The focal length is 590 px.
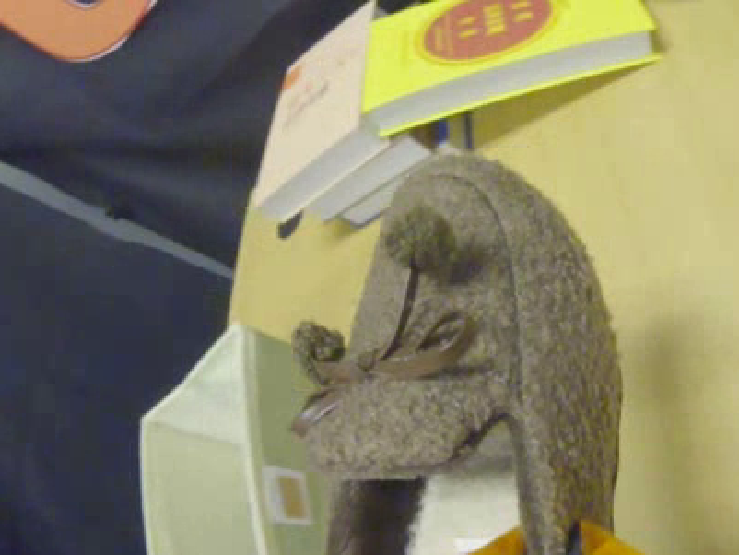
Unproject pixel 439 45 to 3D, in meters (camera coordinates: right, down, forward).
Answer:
(0.055, -0.255, 0.531)

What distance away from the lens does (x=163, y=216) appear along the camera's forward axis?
1.089 meters

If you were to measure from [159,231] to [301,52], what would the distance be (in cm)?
52.1

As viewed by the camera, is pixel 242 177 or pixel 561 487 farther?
pixel 242 177

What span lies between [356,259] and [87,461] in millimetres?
717

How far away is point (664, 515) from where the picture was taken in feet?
0.948

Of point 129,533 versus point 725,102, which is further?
point 129,533

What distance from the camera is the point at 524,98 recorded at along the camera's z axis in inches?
22.98

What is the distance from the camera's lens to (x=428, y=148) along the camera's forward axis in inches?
22.18

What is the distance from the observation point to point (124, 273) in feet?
3.532

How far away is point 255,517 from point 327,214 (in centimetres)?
39.6

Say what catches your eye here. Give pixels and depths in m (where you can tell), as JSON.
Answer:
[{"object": "brown fuzzy slipper", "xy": [478, 354]}, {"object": "pale storage box", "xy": [222, 520], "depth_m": 0.486}]

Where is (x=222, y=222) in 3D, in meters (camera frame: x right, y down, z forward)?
(-0.286, -0.118, 1.105)

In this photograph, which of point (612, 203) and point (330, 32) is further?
point (330, 32)

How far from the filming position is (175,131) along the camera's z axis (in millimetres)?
916

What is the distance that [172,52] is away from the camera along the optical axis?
2.577 feet

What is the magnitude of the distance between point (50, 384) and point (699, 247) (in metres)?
1.025

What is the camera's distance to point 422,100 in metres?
0.508
